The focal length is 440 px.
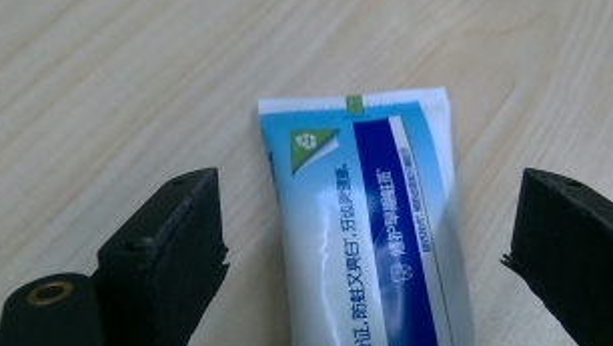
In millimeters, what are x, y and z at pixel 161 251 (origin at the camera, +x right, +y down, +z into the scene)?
(-23, 12, 70)

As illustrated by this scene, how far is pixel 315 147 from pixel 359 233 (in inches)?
1.12

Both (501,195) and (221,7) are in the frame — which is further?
(221,7)

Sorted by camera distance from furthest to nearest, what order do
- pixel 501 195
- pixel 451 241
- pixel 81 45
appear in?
pixel 81 45
pixel 501 195
pixel 451 241

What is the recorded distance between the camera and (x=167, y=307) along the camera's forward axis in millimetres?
71

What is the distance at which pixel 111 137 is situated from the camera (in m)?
0.140

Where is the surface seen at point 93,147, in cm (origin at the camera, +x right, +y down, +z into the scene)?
(-6.6, -0.8, 13.9)

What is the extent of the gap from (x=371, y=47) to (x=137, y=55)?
7.9 cm

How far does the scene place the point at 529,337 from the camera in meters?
0.116

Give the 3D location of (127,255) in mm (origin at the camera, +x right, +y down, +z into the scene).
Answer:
(-26, 12, 66)

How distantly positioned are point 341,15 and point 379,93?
0.033 metres

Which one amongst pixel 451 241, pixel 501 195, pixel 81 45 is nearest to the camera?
pixel 451 241

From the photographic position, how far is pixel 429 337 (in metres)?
0.095

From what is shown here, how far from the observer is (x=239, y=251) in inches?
4.99

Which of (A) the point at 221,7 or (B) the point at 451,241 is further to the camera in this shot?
(A) the point at 221,7

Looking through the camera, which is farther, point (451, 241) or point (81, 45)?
point (81, 45)

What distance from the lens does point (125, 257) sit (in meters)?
0.066

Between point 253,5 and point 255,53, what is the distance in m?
0.020

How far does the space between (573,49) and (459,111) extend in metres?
0.049

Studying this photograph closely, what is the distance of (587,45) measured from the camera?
14.5cm

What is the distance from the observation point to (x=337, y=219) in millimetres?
110

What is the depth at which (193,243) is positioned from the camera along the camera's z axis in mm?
82

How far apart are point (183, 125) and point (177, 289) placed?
0.248 ft
